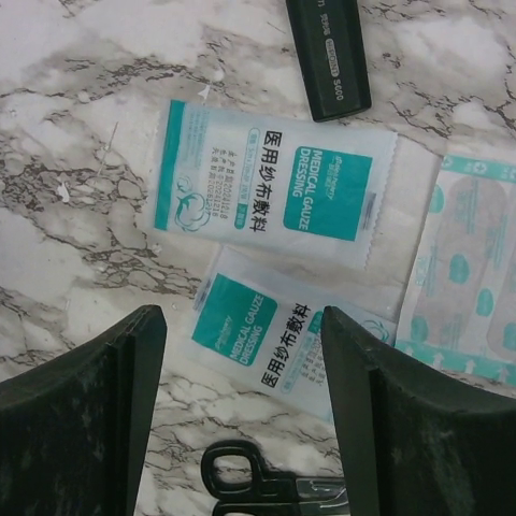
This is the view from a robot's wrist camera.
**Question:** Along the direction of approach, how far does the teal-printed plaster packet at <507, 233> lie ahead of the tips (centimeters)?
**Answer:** 3.7 centimetres

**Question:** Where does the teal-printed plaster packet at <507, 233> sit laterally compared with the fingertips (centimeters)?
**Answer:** 10.9 centimetres to the right

